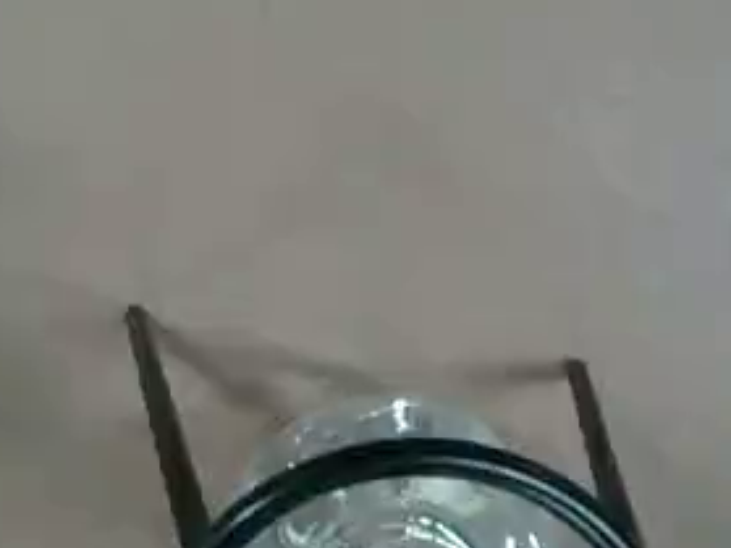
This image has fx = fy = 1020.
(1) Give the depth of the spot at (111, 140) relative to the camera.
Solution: 0.253 m.
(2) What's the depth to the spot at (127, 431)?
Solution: 0.262 m.
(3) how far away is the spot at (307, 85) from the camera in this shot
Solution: 0.258 m.
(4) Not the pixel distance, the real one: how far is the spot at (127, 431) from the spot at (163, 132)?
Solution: 0.078 m.
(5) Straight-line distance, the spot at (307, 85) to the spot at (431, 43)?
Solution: 0.033 m.
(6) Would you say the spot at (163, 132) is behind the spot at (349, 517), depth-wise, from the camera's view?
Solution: Yes.
